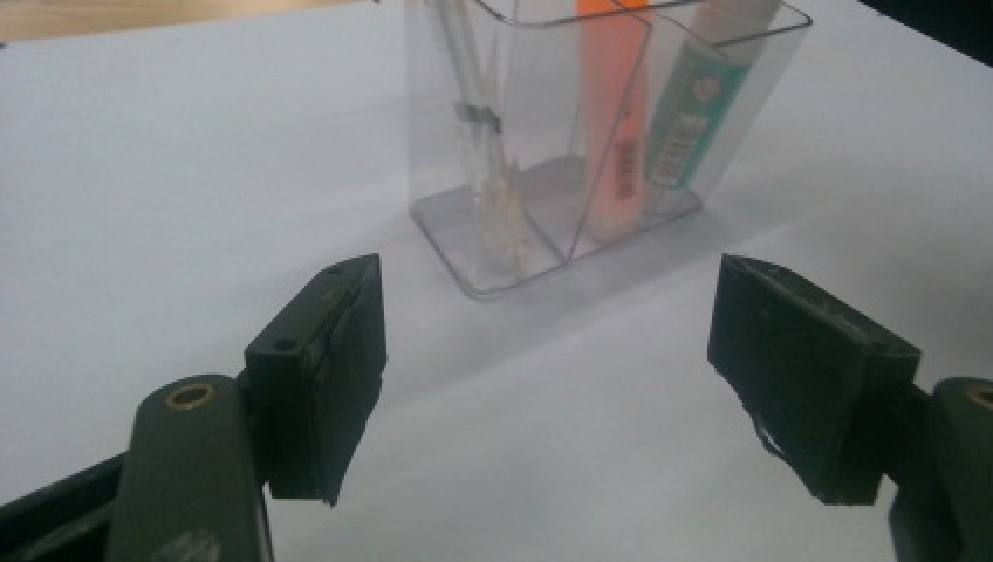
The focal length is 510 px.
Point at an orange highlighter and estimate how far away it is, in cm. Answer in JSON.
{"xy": [612, 40], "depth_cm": 13.2}
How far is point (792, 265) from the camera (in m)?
0.221
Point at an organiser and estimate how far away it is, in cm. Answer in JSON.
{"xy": [659, 85], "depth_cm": 15.1}
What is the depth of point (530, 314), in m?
0.188
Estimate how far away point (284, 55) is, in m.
0.286
